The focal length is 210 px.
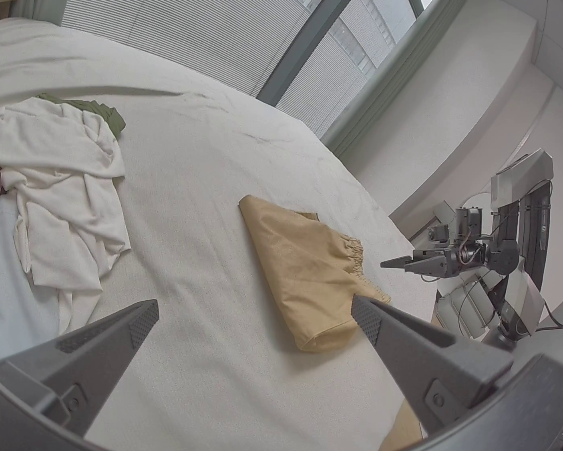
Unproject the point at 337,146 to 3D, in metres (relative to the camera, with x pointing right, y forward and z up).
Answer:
(0.550, 1.867, 0.732)

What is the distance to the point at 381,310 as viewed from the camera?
3.17 inches

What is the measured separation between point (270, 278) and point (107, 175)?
0.788 feet

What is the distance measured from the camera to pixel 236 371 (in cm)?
18.8

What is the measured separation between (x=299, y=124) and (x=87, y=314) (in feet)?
4.967

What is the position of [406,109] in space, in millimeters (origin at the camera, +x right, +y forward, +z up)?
(1236, 1660, 1050)

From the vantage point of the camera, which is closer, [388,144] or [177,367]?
[177,367]

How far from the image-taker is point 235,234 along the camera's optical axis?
0.312 m

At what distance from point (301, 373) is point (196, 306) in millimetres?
152

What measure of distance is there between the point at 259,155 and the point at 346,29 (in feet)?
4.621

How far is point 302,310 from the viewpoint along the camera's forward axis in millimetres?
244

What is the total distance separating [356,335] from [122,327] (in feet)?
1.197

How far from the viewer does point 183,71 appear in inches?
28.15

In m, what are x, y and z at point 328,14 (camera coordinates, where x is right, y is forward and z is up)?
(0.359, 0.918, 1.317)

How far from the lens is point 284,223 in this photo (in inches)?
13.67

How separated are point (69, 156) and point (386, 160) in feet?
7.185

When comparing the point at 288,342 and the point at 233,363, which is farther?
the point at 288,342

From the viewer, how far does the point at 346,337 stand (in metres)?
0.279

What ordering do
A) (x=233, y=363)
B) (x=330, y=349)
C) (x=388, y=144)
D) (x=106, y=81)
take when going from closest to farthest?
(x=233, y=363)
(x=330, y=349)
(x=106, y=81)
(x=388, y=144)

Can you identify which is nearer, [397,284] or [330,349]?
[330,349]

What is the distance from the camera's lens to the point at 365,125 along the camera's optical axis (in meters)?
1.798

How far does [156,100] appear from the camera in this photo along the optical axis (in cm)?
39.8

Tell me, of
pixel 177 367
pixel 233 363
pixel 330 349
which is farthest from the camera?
pixel 330 349
